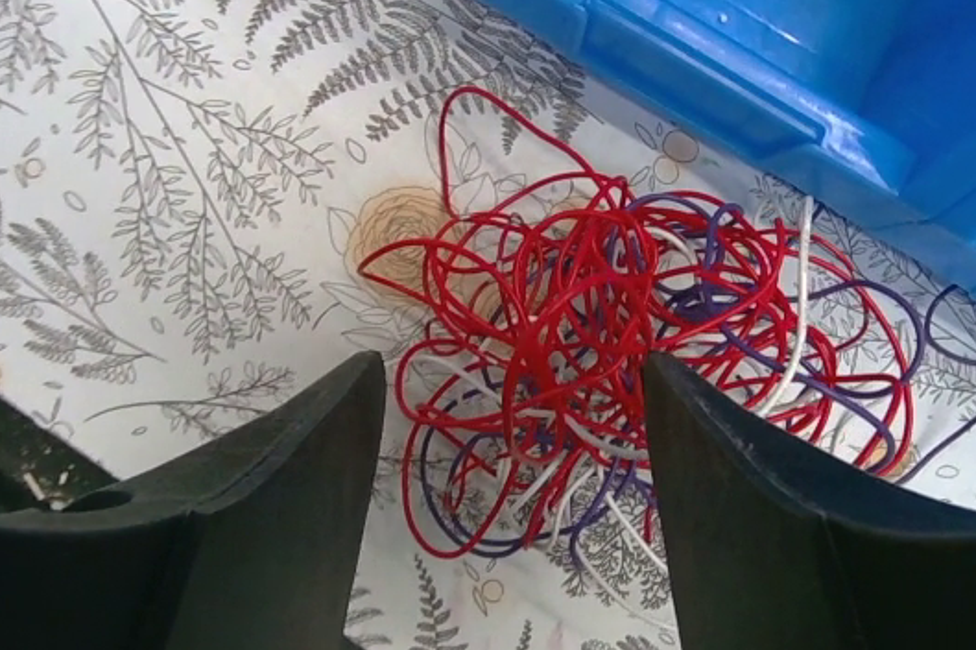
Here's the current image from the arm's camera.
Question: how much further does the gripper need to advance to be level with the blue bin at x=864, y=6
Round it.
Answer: Roughly 16cm.

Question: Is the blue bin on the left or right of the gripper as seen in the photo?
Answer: Right.

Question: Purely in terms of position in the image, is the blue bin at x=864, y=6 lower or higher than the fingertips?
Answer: Higher.

